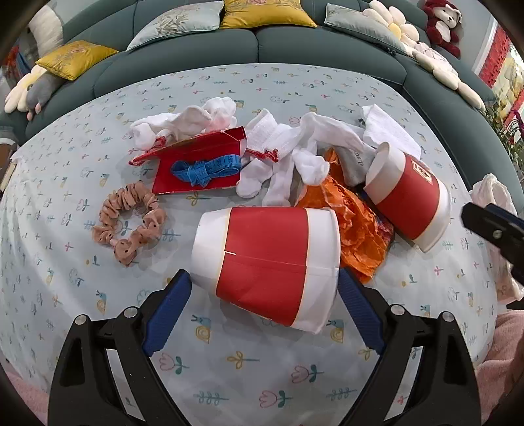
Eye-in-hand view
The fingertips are 1.5 cm off the table.
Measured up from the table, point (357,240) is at 1.7 cm.
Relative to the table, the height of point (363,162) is 2.2 cm.
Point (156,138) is 3.6 cm above the table.
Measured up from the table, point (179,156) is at 1.5 cm.
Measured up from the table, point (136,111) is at 0.0 cm.
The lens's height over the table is 14.7 cm.
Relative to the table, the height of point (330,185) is 3.3 cm.
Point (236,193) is 0.0 cm above the table.
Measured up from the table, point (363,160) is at 2.4 cm.
